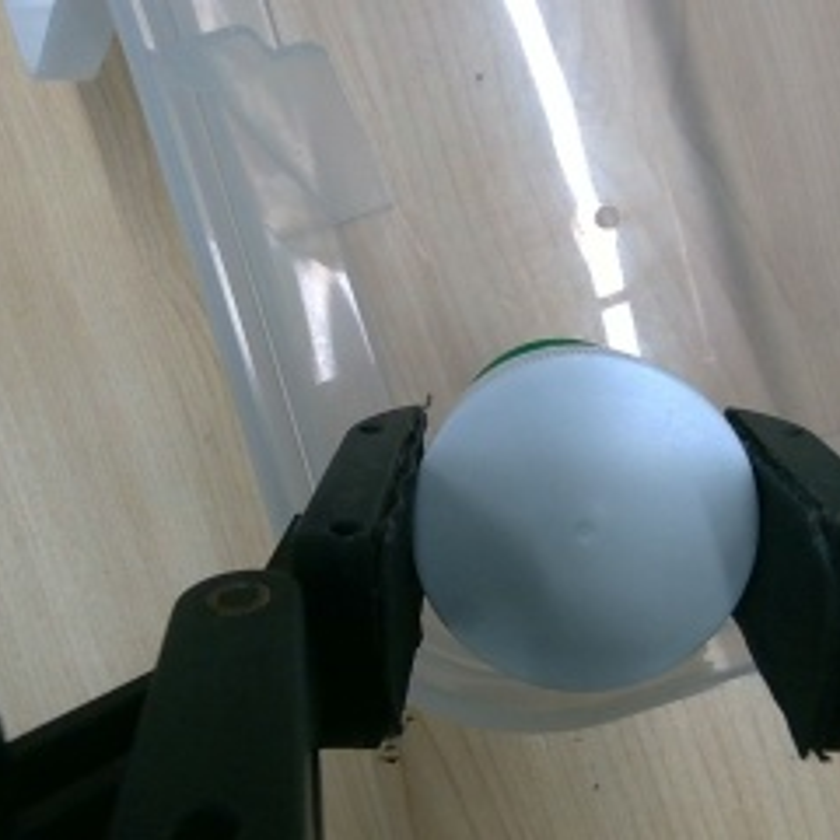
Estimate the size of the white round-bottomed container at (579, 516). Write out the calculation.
Physical span ≈ 4.0 cm
Edge pixels: (588, 344), (588, 691)
Apparent span = 691 - 344 = 347 px
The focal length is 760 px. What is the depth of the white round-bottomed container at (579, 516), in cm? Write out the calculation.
Distance from the camera = focal length × physical span / apparent span = 760 × 4.0 / 347 = 8.8 cm
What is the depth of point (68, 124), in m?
0.193
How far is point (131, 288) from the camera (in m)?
0.195
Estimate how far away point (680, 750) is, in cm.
20.6
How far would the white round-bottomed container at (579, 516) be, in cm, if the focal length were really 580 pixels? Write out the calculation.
Distance from the camera = focal length × physical span / apparent span = 580 × 4.0 / 347 = 6.7 cm
